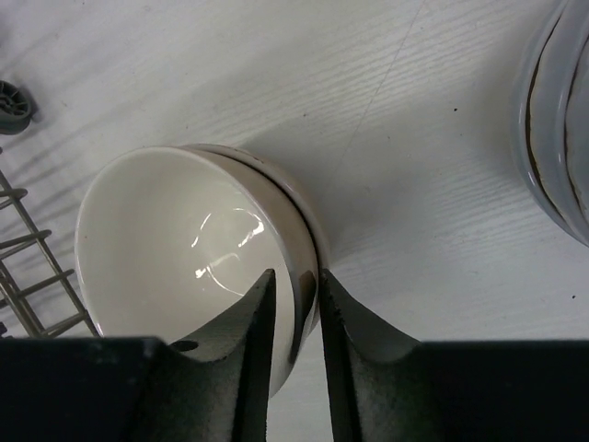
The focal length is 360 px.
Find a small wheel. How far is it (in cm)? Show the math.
Location: (14, 106)
Opposite edges: (17, 87), (17, 133)
Apparent span = 133 - 87 = 46 px
Actual span ≈ 3.1 cm
Distance = focal length × actual span / apparent span = 360 × 3.1 / 46 = 24.3 cm
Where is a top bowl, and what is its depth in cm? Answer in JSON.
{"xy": [175, 239], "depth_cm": 20.6}
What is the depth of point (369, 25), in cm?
18.0
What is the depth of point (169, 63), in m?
0.21
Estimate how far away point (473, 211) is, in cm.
19.4
